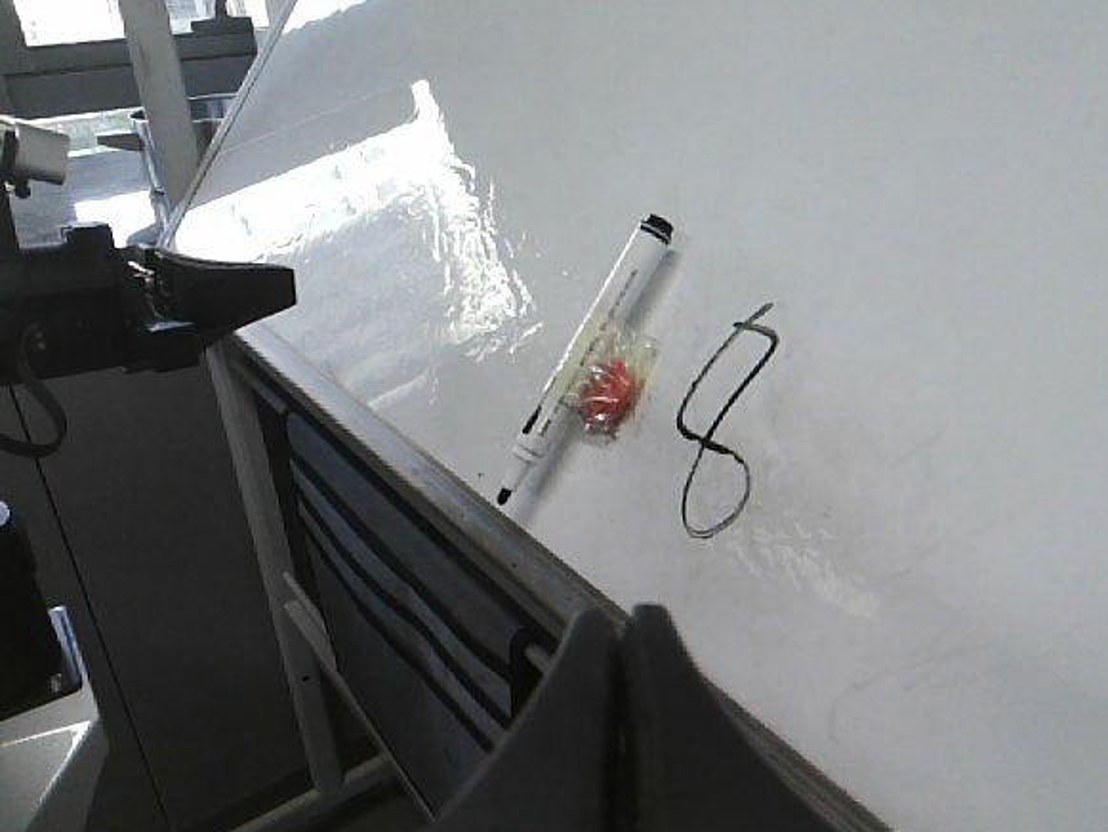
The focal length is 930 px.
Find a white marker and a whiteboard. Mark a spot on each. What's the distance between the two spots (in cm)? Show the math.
White marker: pixel (645, 247), depth ≈ 39.0 cm
Whiteboard: pixel (960, 590), depth ≈ 27.5 cm
Gap across the image ≈ 15.1 cm
Depth gap = 39.0 − 27.5 = 11.5 cm
Total distance = √(gap across the image² + depth gap²) = √(15.1² + 11.5²) = 19.0 cm
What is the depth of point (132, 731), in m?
1.134
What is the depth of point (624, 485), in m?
0.379
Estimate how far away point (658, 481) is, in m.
0.367
